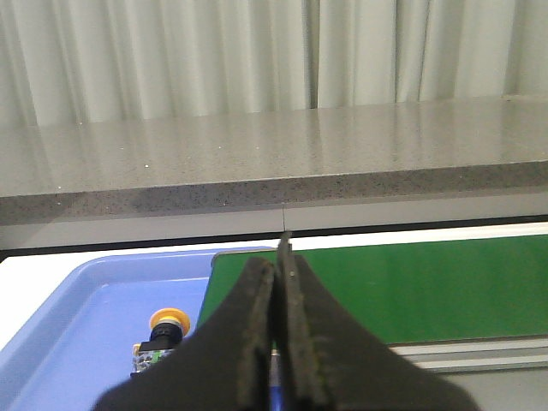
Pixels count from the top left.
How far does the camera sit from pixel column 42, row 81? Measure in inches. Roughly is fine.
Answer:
47 inches.
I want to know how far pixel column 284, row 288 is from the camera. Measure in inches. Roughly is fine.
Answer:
4 inches.
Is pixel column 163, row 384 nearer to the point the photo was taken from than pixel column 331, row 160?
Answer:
Yep.
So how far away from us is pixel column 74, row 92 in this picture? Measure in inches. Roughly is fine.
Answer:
48 inches.
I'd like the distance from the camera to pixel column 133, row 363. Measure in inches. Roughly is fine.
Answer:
14 inches.
